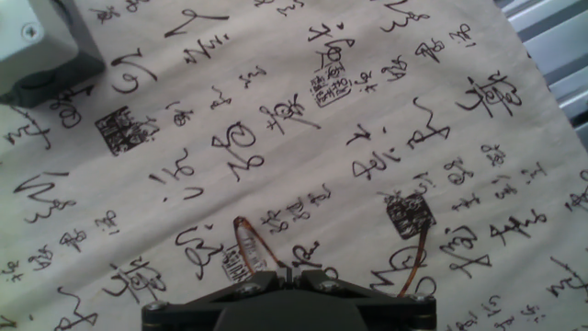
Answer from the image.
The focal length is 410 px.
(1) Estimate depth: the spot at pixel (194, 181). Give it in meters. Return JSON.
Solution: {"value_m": 0.321}
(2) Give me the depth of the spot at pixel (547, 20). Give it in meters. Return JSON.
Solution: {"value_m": 0.326}
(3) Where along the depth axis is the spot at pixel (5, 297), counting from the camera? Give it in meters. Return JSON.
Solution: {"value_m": 0.318}
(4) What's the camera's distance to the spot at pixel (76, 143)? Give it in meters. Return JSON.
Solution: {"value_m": 0.319}
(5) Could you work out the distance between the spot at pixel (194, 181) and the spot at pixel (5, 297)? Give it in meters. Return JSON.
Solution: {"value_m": 0.170}
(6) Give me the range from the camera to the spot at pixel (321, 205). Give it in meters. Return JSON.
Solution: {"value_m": 0.322}
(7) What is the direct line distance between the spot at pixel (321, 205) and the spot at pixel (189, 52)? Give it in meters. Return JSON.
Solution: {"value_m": 0.155}
